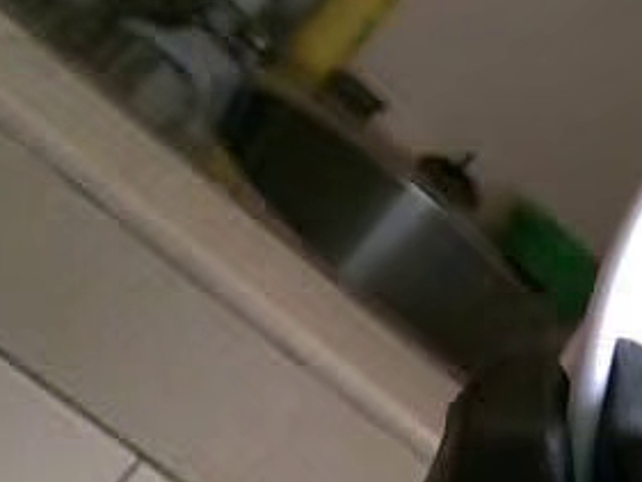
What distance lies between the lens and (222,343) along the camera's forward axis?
1.087 ft

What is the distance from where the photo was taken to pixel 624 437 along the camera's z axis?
0.070m

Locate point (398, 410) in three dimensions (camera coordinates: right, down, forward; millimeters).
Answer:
(28, 61, 330)

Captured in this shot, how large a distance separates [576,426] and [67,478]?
1.011 ft

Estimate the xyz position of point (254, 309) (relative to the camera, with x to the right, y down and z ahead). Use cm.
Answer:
(-2.2, 2.4, 32.8)

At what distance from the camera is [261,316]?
1.076ft

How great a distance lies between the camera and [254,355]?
33.1cm

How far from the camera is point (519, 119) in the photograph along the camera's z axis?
0.849 meters

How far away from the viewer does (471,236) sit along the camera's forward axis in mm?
785

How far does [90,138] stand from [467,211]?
1.720ft

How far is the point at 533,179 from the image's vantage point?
0.857 metres

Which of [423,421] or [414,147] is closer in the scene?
[423,421]

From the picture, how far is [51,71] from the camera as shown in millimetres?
375

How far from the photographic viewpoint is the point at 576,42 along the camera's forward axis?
2.725 feet

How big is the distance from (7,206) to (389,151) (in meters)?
0.519

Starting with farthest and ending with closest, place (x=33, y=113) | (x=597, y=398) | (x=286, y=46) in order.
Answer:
1. (x=286, y=46)
2. (x=33, y=113)
3. (x=597, y=398)

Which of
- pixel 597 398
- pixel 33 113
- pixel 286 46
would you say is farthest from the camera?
pixel 286 46

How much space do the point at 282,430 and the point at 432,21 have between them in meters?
0.584

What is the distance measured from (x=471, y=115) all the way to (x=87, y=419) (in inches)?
22.92

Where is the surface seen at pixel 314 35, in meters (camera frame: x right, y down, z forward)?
(-0.003, -0.175, 0.822)

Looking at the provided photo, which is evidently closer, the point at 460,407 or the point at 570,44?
the point at 460,407

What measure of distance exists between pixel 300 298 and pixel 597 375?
0.274m

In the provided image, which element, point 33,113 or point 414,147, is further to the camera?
point 414,147
